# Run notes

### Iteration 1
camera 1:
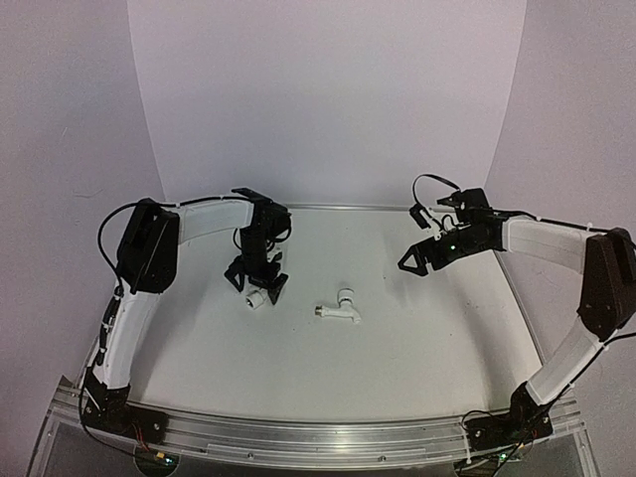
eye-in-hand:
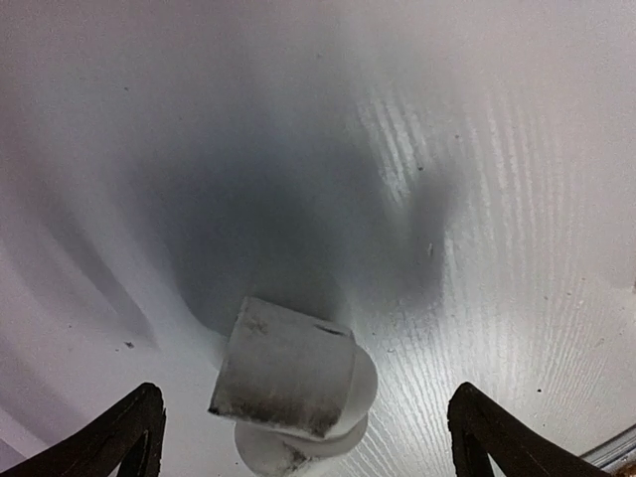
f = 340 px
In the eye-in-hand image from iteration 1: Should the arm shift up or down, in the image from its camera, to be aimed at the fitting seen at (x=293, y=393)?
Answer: up

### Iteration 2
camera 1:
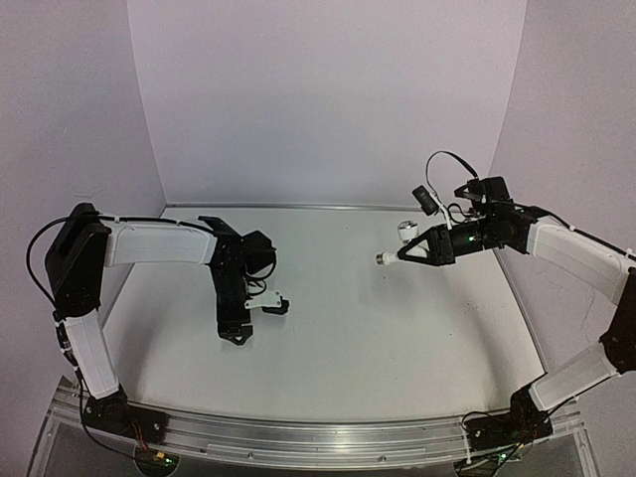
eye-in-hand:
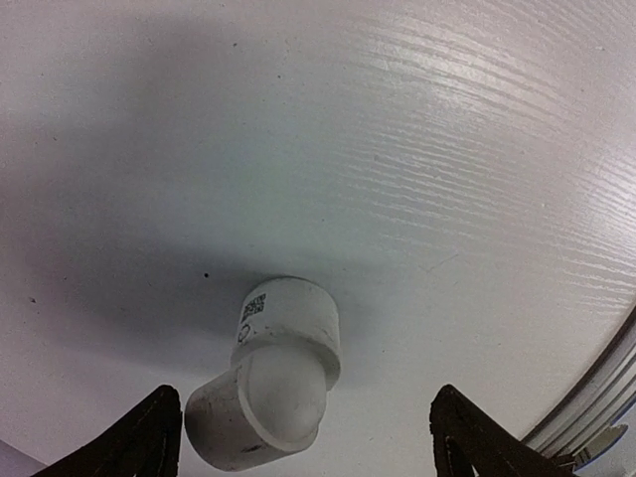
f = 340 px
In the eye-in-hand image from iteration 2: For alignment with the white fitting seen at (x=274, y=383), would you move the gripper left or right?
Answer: left
